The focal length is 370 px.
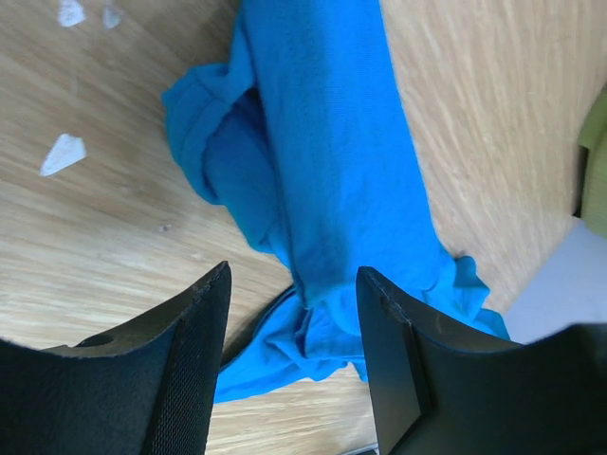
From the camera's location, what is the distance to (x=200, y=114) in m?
0.11

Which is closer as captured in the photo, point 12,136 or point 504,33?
point 12,136

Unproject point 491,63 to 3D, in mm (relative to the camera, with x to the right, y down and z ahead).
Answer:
(121, -108, 238)

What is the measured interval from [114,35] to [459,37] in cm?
17.9

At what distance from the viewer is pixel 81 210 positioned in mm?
129

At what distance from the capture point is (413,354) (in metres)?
0.08

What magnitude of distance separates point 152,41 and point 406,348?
116 mm

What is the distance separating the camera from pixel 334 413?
40.1 centimetres

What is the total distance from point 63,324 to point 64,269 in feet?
0.09

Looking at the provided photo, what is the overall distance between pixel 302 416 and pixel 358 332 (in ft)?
0.60

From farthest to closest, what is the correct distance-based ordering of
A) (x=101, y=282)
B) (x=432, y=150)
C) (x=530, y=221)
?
(x=530, y=221), (x=432, y=150), (x=101, y=282)

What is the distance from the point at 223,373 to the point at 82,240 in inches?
4.64

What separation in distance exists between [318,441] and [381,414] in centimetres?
35.7

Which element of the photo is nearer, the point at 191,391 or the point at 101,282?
the point at 191,391

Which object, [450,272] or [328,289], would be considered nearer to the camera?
[328,289]

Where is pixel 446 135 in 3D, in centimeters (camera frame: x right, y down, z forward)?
(9.5, -6.3, 24.9)

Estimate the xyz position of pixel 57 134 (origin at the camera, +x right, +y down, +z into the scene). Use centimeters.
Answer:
(-7.6, -2.9, 11.3)

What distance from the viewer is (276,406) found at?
304mm

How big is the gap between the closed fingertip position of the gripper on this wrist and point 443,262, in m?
0.08

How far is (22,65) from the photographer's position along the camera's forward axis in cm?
10.0

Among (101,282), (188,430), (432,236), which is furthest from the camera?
(432,236)

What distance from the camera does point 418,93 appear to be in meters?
0.21

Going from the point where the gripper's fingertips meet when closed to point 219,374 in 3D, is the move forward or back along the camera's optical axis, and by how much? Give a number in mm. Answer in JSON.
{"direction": "forward", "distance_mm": 65}

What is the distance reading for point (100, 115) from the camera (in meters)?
0.12

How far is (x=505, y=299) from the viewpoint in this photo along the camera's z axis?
63.0 centimetres

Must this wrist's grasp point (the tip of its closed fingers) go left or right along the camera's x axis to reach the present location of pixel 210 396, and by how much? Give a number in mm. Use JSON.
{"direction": "left", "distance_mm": 26}

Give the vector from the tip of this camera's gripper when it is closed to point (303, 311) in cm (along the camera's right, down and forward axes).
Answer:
(0.2, 3.4, 9.0)
